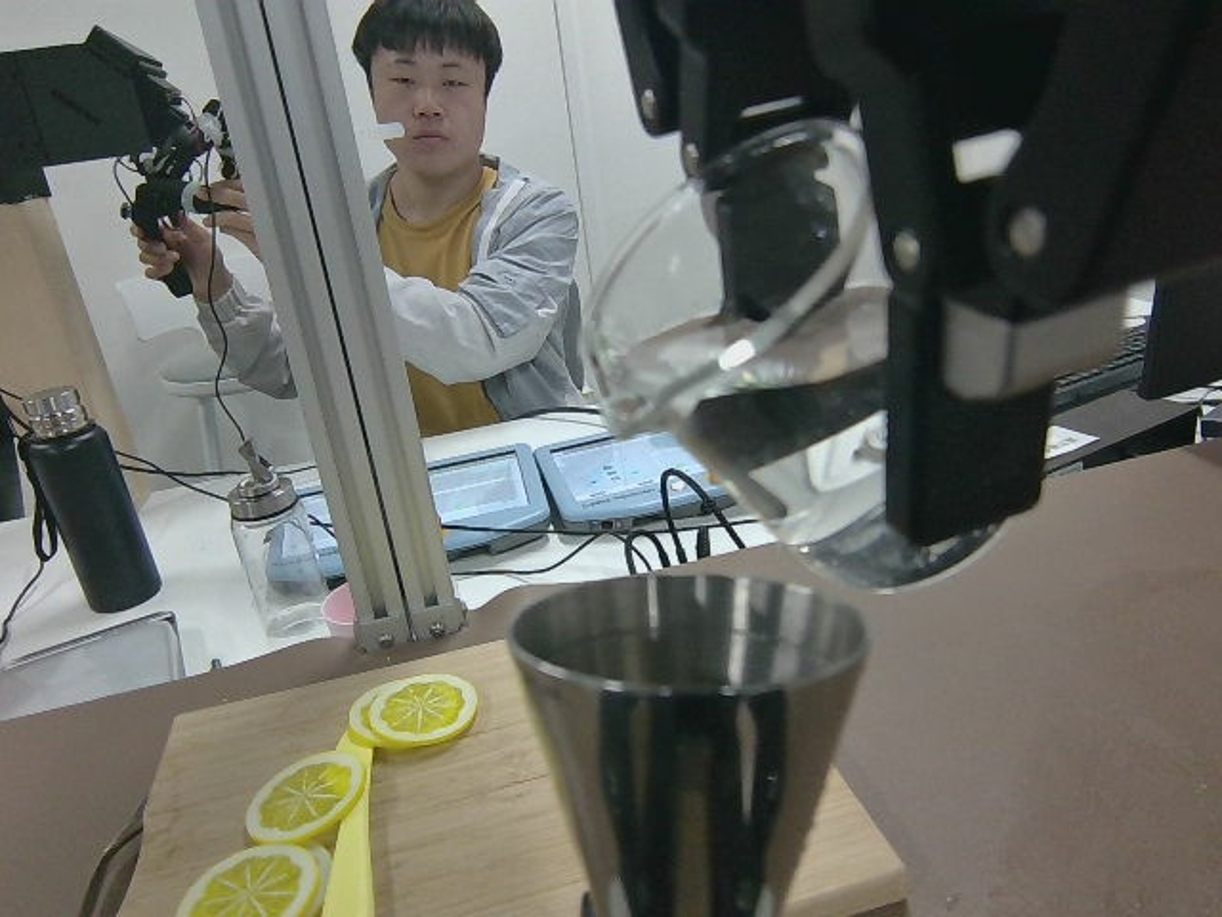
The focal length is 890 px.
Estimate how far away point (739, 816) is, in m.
0.132
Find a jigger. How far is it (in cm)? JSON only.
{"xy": [690, 698], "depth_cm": 12.2}
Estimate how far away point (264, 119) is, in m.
0.456
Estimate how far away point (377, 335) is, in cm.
50.7
